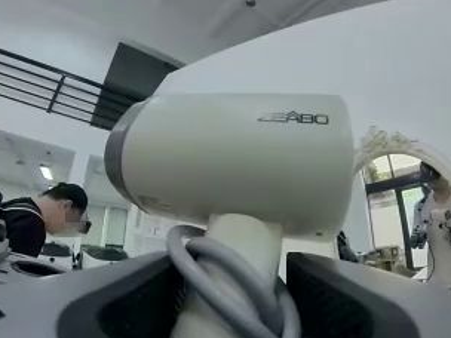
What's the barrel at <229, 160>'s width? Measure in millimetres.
The barrel at <229, 160>: about 51 mm.
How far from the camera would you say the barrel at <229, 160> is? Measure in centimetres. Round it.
Estimated at 9 cm.
